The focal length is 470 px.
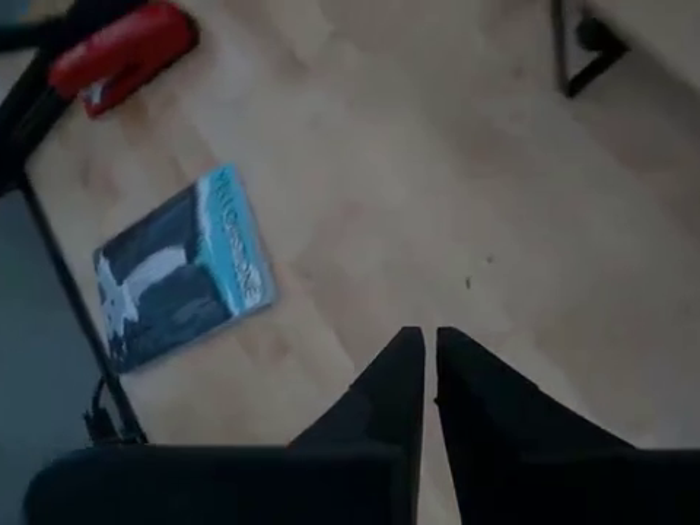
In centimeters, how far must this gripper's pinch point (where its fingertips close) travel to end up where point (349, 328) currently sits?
30.0

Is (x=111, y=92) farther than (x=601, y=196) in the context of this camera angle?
Yes

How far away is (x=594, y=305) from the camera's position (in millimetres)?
320

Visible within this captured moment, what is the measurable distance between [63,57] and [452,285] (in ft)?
1.592

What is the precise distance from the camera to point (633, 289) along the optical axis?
0.310 m

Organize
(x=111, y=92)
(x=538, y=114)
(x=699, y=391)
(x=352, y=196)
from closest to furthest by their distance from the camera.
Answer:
(x=699, y=391) → (x=538, y=114) → (x=352, y=196) → (x=111, y=92)

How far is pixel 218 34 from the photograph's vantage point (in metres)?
0.514

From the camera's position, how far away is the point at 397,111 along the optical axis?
40.7 centimetres

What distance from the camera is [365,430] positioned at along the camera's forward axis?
0.060 meters

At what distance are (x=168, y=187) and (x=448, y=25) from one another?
32.8 centimetres

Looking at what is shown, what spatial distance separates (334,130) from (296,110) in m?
0.049

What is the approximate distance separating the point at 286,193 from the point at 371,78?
0.425 feet

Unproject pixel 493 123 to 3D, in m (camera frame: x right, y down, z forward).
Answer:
(0.113, -0.110, 0.367)

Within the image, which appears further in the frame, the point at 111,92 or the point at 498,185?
the point at 111,92

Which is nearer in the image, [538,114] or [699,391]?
[699,391]

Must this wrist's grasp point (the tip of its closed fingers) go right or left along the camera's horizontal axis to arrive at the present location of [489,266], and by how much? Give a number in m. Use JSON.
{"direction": "right", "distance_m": 0.089}

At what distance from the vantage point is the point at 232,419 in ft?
1.476

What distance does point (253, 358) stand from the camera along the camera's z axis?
0.447m

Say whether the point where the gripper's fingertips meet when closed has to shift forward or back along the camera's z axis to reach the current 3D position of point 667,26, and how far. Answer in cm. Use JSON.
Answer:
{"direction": "forward", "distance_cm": 8.3}

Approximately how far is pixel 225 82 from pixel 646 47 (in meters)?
0.410

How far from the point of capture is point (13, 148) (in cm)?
64.8

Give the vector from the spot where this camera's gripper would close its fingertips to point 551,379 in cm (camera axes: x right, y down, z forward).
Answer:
(12.6, 6.5, 21.9)

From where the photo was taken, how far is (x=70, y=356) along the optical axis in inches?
22.50

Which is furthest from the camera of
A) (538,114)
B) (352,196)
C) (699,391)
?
(352,196)

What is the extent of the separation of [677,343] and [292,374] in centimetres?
29.9

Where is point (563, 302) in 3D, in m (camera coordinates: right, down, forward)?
(0.153, 0.029, 0.329)

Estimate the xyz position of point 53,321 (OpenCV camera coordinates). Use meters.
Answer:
(-0.359, 0.072, 0.594)
